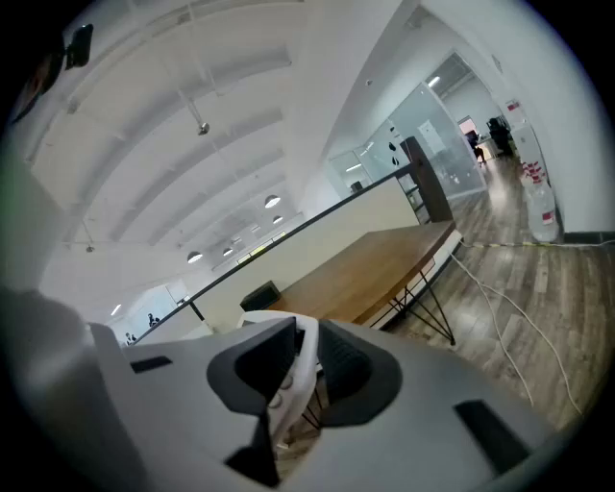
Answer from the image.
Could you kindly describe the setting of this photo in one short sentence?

It is an indoor, office-like space with white walls and glass partitions.

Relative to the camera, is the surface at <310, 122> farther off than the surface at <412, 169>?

yes

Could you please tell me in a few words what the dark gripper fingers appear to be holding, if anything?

Nothing that can be seen.

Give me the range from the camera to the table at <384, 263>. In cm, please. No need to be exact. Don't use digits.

forty-six centimetres

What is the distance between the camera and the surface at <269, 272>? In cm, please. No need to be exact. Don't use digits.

eighty-five centimetres

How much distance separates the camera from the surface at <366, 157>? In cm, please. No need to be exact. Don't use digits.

three hundred sixty-seven centimetres

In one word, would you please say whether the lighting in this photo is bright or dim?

Bright.

